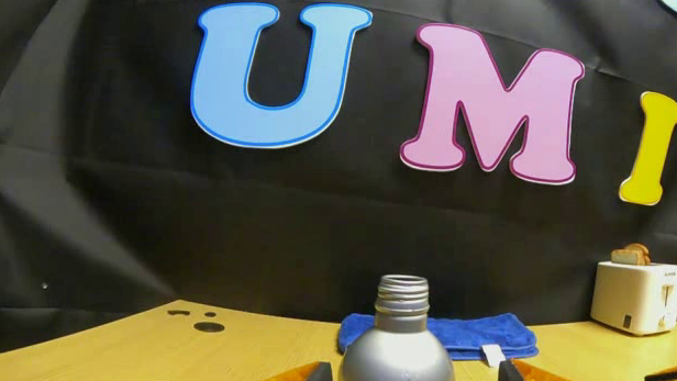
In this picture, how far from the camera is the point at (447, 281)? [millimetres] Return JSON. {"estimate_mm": 578}
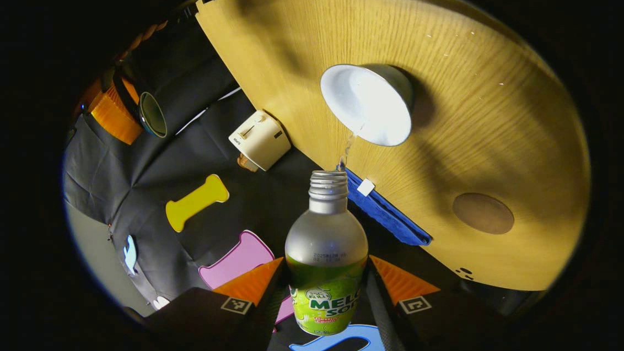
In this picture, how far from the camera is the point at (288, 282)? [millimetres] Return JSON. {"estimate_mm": 118}
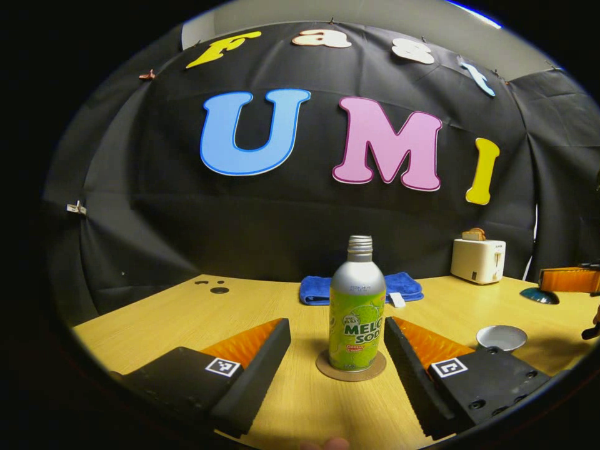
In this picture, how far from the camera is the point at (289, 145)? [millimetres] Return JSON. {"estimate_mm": 500}
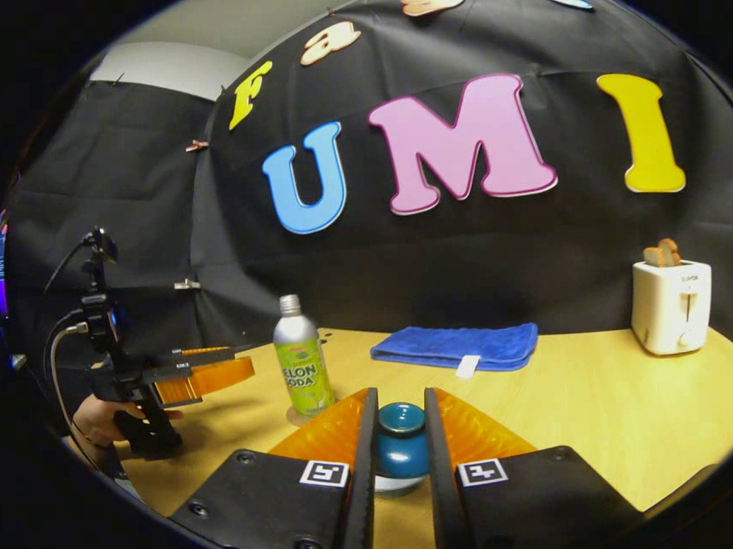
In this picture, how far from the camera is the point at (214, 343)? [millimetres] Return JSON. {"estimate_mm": 1237}
